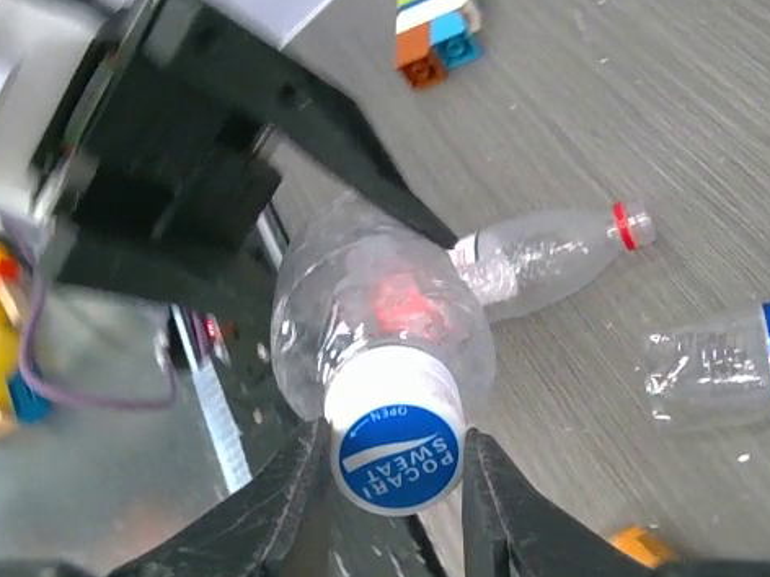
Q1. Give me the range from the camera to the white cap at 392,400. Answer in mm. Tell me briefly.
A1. The camera sees the white cap at 392,400 at a depth of 137 mm.

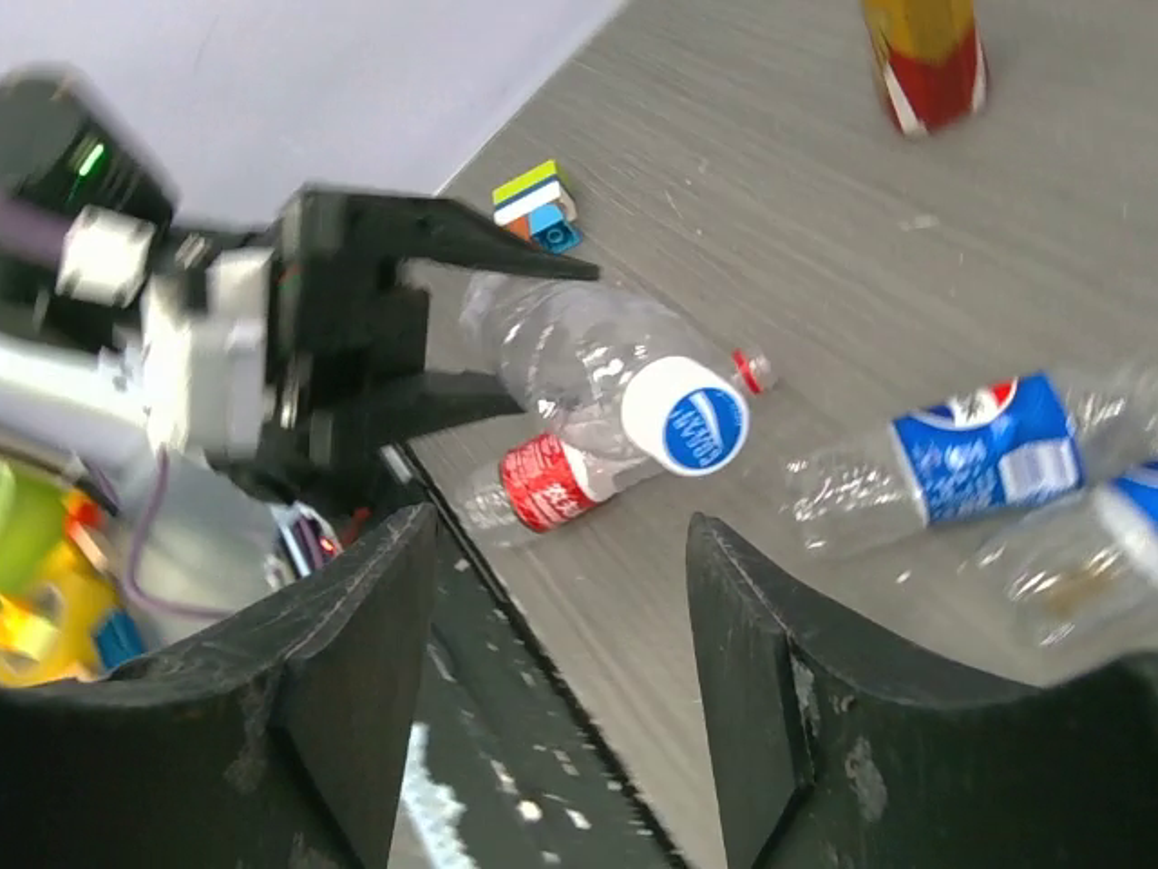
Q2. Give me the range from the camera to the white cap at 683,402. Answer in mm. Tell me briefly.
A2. The camera sees the white cap at 683,402 at a depth of 216 mm.

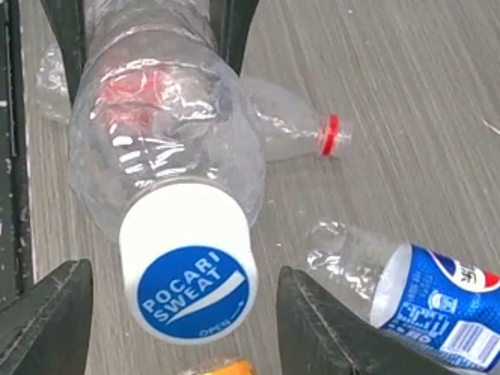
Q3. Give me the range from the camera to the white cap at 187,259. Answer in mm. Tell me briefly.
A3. The camera sees the white cap at 187,259 at a depth of 135 mm.

